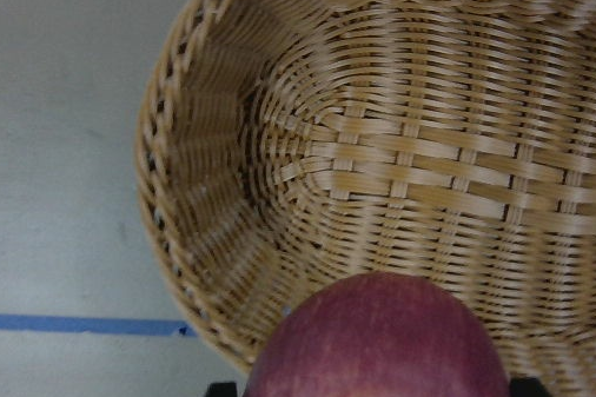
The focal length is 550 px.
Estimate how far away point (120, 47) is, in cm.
30.2
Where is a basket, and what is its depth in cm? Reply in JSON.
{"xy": [455, 104], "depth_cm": 29.6}
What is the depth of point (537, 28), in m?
0.290
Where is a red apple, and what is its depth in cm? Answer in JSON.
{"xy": [379, 386], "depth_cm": 11.8}
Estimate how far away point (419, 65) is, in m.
0.291
